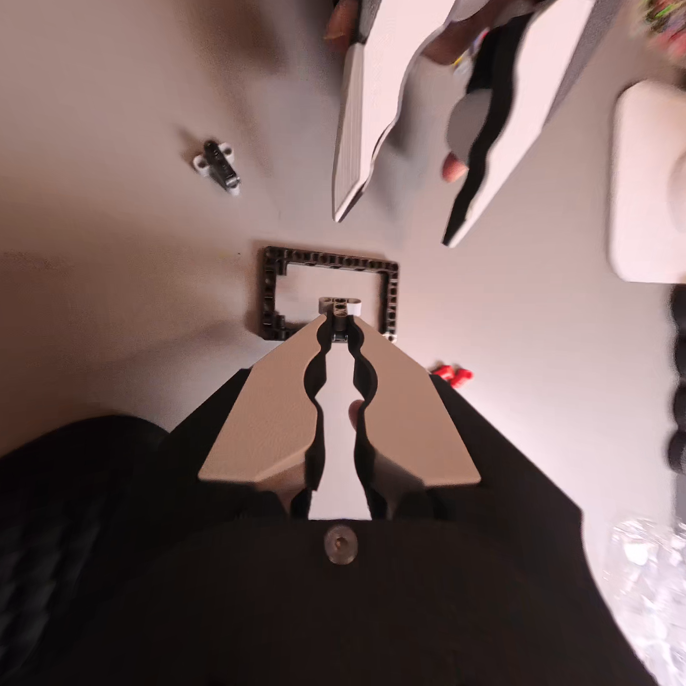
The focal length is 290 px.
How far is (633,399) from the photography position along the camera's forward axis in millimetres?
273

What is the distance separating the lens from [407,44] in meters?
0.106

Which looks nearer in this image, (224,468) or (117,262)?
(224,468)

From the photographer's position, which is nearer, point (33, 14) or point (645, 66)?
point (33, 14)

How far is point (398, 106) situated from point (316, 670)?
16.3 centimetres

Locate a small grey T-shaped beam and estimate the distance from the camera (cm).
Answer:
(339, 305), 15.3 cm

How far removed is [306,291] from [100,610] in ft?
0.527

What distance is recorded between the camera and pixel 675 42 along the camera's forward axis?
26.1 centimetres

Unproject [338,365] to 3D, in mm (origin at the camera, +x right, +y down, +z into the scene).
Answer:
(-3, 15, 195)

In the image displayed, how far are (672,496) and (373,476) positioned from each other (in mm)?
419

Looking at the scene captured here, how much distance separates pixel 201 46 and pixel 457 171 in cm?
16.4

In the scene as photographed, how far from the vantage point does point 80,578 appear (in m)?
0.144

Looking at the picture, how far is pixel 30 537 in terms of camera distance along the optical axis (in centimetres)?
13.9

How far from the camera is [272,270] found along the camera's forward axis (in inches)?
6.84

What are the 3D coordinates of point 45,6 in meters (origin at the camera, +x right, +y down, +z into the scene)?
(-0.147, -0.167, 0.143)

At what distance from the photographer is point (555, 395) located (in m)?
0.247

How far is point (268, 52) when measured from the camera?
17.2 centimetres

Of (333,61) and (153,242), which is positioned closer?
(153,242)
